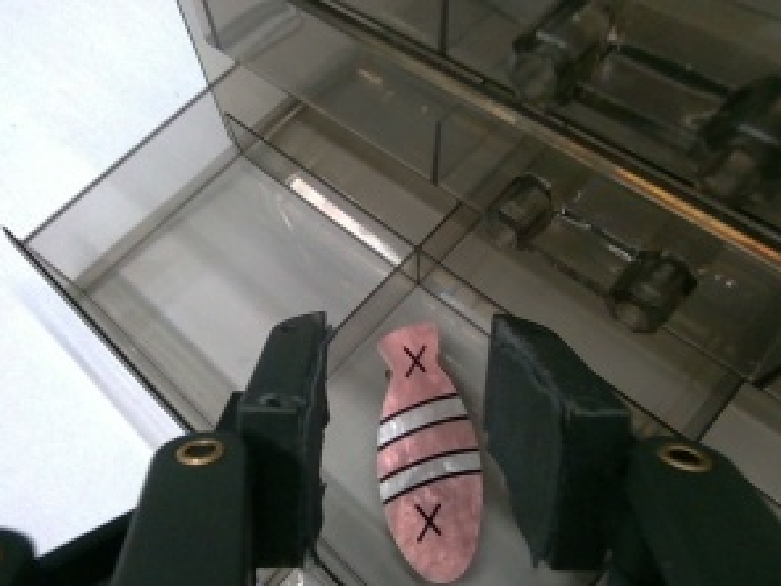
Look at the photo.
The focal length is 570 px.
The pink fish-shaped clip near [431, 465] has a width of 2.0 cm.
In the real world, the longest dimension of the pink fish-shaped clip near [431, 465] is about 5.2 cm.
